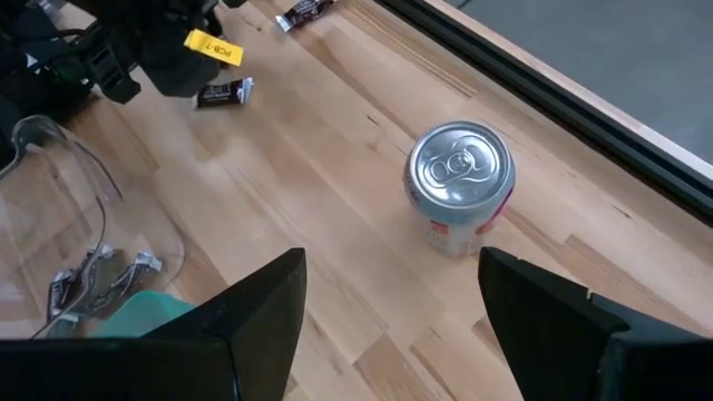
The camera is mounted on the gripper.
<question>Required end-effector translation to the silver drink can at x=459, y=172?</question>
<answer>4.2 cm right, 0.0 cm up, 9.6 cm forward</answer>
